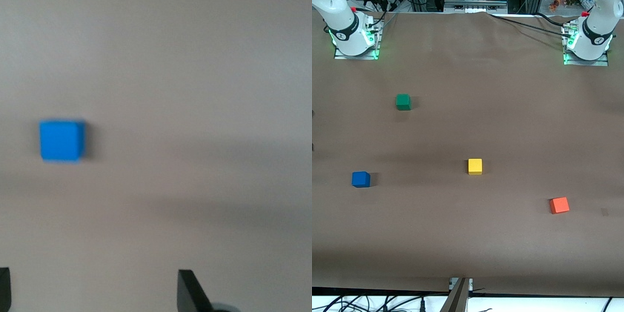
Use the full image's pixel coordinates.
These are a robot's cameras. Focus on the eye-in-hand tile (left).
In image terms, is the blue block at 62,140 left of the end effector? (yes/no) Yes
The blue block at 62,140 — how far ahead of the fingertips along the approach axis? 8.1 inches
